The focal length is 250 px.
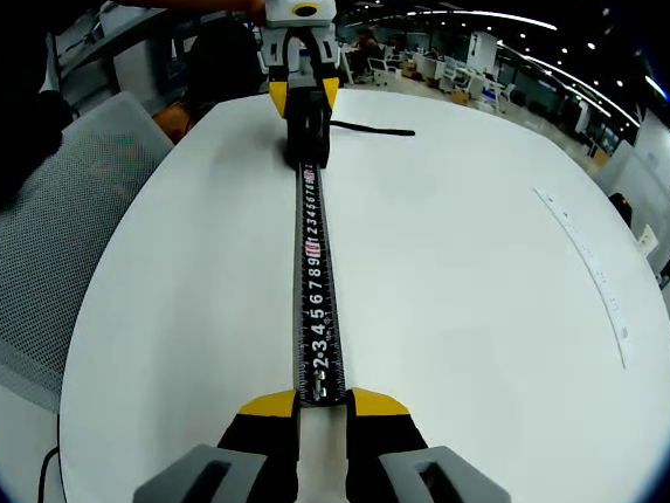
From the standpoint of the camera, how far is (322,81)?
0.816ft

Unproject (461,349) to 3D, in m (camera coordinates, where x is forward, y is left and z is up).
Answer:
(0.140, -0.085, -0.063)

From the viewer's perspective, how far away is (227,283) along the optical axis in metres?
0.164

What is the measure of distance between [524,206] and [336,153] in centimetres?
26.0

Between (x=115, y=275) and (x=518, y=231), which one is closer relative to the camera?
(x=115, y=275)

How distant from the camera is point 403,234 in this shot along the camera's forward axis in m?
0.203

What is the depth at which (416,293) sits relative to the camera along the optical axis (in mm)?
167

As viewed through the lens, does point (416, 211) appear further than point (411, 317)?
Yes

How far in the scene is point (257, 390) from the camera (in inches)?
4.71

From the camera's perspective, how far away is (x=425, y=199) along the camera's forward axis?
0.238 metres

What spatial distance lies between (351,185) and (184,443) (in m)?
0.257

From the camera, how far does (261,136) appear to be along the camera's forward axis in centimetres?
32.8

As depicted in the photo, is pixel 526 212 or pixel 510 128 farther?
pixel 510 128

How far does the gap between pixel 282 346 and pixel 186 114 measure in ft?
3.882

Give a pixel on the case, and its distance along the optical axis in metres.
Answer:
(306, 124), 0.228 metres

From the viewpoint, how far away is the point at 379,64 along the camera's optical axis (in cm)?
337.6

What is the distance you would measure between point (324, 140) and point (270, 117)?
0.724ft

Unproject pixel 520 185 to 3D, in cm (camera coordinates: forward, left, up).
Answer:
(29.5, -28.8, 10.8)
